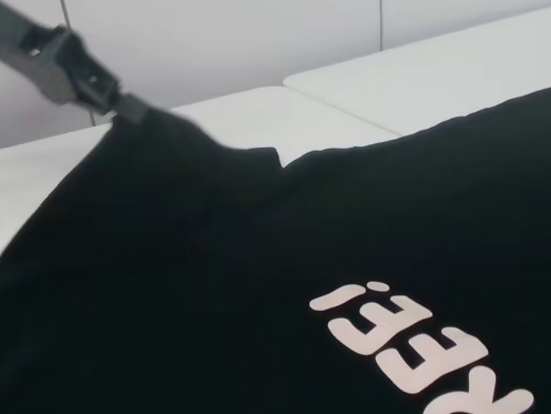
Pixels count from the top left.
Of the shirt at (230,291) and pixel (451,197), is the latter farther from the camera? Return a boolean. True
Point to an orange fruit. Not in view.
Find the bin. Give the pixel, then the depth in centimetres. No bin visible.
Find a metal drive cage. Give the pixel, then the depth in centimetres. No metal drive cage visible.
